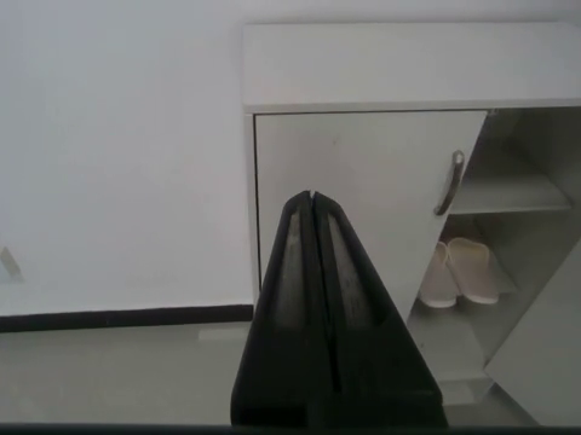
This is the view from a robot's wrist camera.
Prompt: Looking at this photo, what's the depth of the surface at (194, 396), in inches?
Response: 34.0

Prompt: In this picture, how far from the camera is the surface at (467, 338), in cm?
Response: 86.3

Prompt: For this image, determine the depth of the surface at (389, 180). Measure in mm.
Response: 425

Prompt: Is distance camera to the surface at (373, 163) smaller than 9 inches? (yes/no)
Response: no

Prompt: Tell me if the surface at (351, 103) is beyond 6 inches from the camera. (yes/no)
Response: yes

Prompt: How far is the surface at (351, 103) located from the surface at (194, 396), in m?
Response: 0.762

